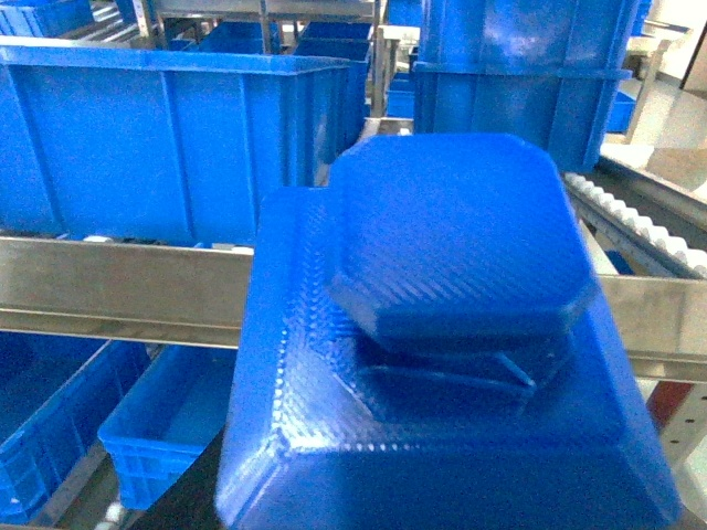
From the viewpoint of this shot, is the surface at (252,168) under 0.6 m away?
=> yes
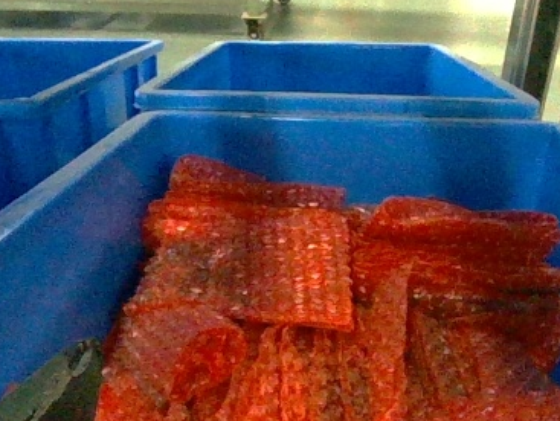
From the viewpoint of this shot, is the surface at (431,420) under 0.42 m away?
=> yes
